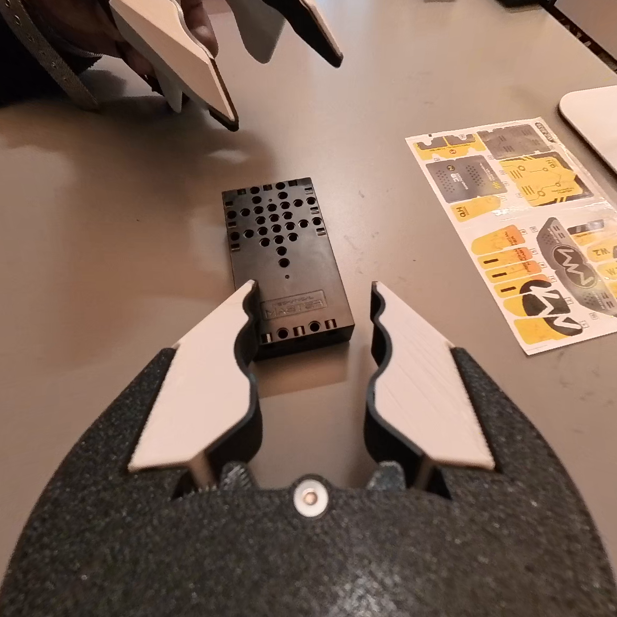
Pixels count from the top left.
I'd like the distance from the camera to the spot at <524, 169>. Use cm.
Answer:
22.8 cm.
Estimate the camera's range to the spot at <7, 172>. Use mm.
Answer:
Estimated at 224 mm.
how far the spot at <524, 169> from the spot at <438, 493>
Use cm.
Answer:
About 26.7 cm, straight-line.
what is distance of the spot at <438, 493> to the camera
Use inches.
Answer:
Around 2.5 in.
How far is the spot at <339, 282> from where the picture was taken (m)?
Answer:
Maybe 0.157 m.
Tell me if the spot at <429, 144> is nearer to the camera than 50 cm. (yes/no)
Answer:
Yes
